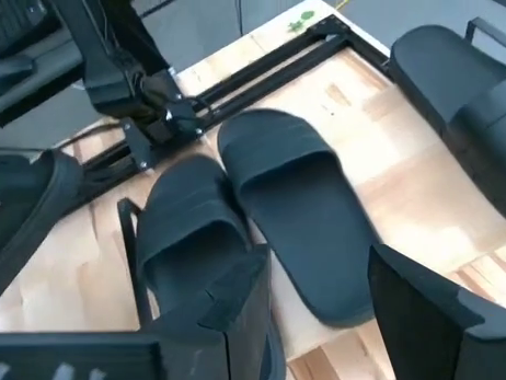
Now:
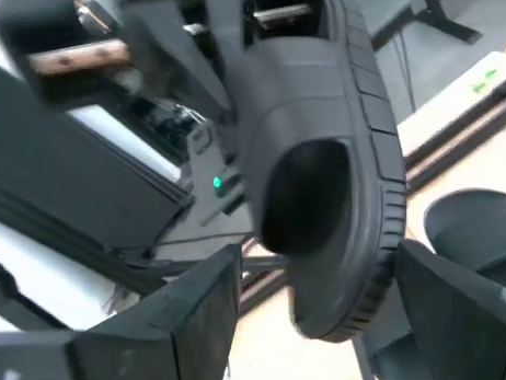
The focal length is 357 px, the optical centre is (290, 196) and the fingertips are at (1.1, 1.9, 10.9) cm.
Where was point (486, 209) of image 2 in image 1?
[270, 126]
